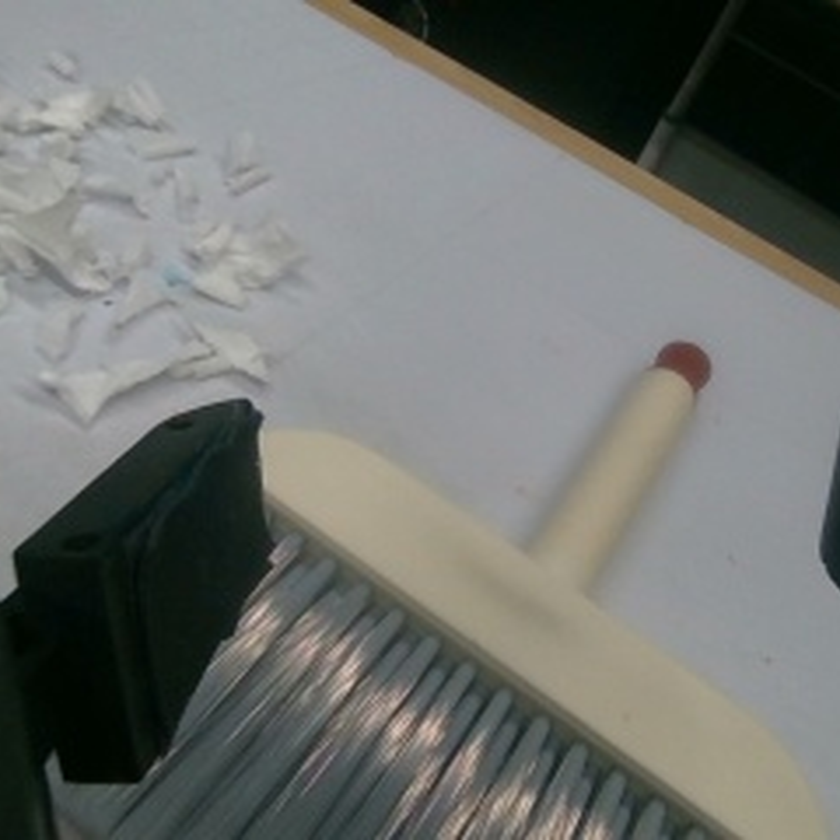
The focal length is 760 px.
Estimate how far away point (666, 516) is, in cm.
25.3
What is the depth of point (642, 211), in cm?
42.1
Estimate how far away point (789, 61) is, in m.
1.416
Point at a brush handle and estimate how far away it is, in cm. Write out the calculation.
Pixel: (586, 523)
Opposite edges: (596, 441), (652, 477)
Apparent span = √((652 − 596)² + (477 − 441)²) = 67 px
True span ≈ 2.2 cm
Depth = focal length × true span / apparent span = 760 × 2.2 / 67 = 25.0 cm
